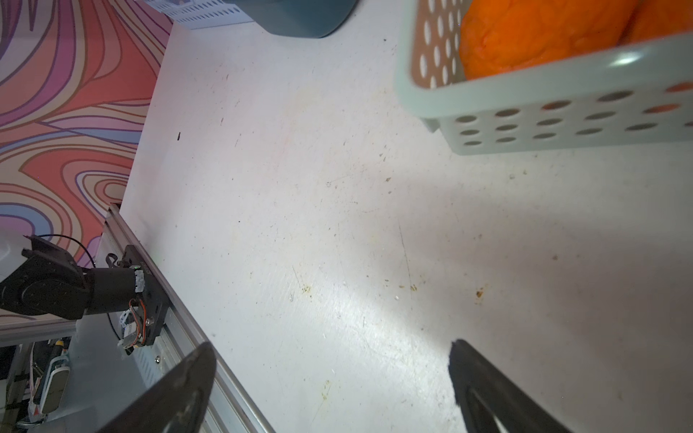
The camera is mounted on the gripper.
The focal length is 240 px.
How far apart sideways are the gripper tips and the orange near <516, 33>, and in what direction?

Best guess: 0.075 m to the right.

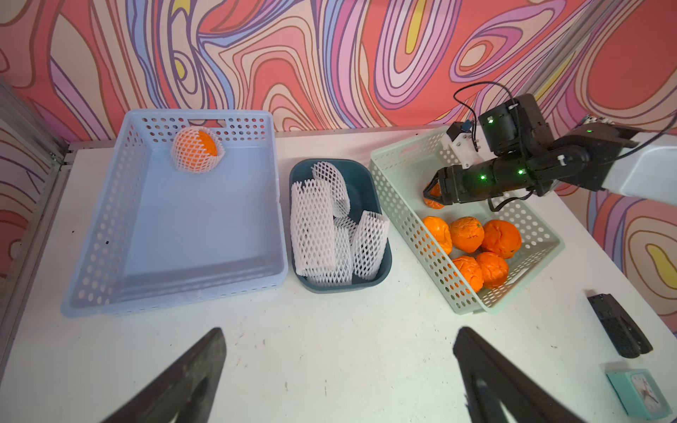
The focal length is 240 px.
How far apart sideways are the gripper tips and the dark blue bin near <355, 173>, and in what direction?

Best guess: 0.034 m to the right.

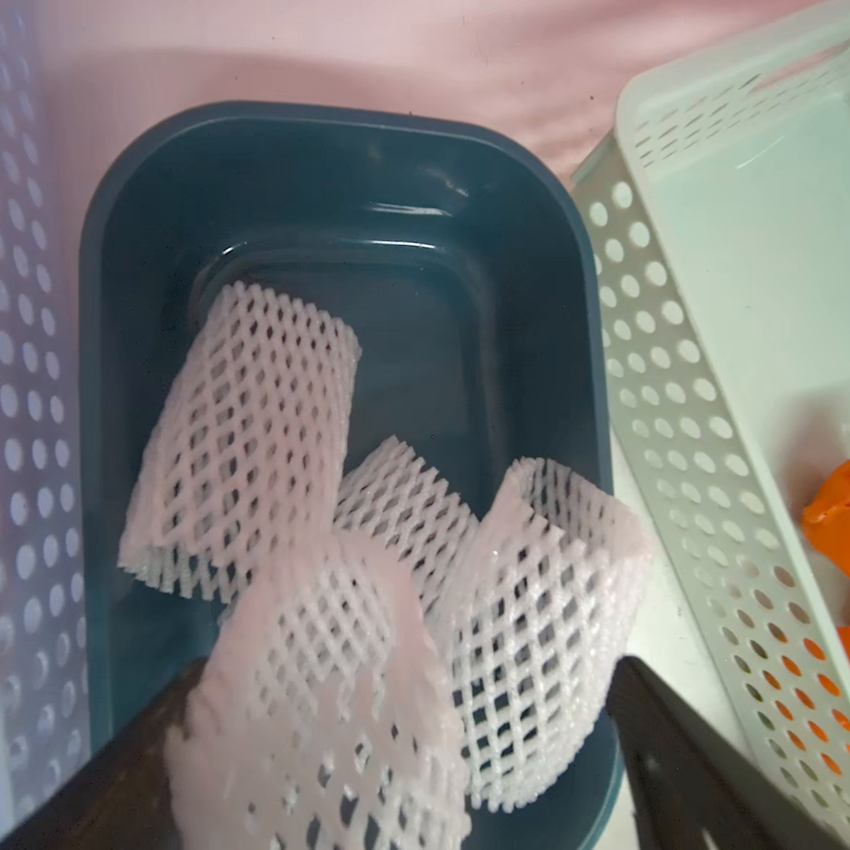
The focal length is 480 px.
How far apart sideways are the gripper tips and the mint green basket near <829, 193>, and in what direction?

Best guess: 0.248 m to the right.

